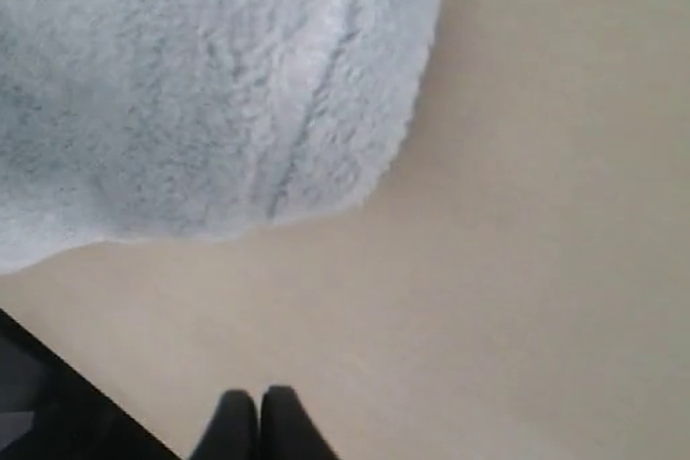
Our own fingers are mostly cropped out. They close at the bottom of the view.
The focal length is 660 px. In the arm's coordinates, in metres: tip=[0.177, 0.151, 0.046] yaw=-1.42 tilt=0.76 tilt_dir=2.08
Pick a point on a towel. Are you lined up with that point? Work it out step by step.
Towel: at (135, 100)
Spot straight below the gripper: (410, 303)
Offset right in the picture ~ -0.049 m
Offset up in the picture ~ 0.046 m
Picture right, in the arm's axes = (cos(yaw), sin(yaw)) = (cos(-1.42), sin(-1.42)) = (0.150, -0.989)
Picture up, in the arm's axes = (-sin(yaw), cos(yaw)) = (0.989, 0.150)
Move = offset right * picture right + offset up * picture up = -0.049 * (0.150, -0.989) + 0.046 * (0.989, 0.150) = (0.038, 0.055) m
Target = tip + move = (0.177, 0.151) + (0.038, 0.055) = (0.215, 0.206) m
Distance to move = sqrt(0.038**2 + 0.055**2) = 0.067 m
Lined up (within 0.02 m)? 0.067 >= 0.02, so no
